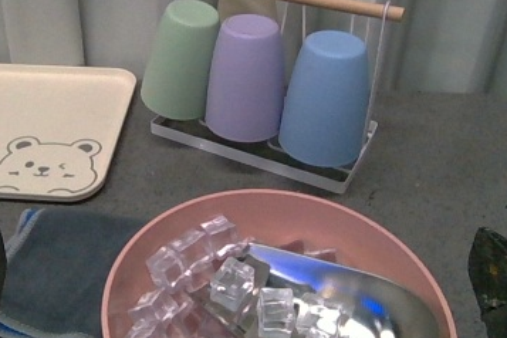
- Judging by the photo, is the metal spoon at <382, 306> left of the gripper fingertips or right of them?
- right
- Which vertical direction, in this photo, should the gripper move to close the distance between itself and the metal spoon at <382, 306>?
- down
